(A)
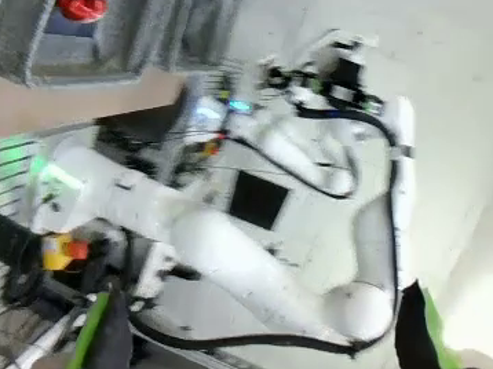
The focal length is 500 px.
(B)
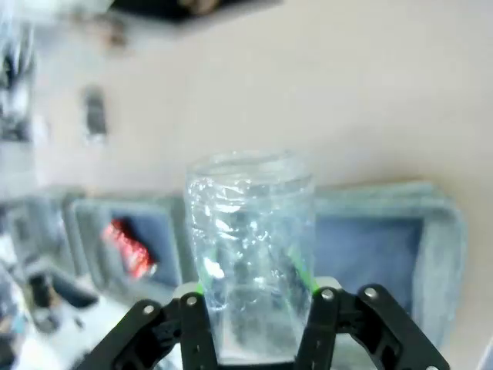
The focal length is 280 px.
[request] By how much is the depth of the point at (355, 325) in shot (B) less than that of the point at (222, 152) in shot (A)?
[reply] 287.1 cm
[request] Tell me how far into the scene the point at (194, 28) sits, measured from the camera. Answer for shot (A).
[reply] around 94.9 cm
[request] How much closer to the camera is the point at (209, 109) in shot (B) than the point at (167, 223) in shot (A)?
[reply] 51.8 cm
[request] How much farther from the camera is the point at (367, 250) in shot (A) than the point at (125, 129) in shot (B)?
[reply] 40.1 cm
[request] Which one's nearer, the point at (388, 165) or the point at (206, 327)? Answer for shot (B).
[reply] the point at (206, 327)
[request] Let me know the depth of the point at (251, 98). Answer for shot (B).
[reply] around 37.6 cm
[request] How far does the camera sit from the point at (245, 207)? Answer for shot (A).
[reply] around 313.9 cm
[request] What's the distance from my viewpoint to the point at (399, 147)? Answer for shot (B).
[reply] around 29.6 cm
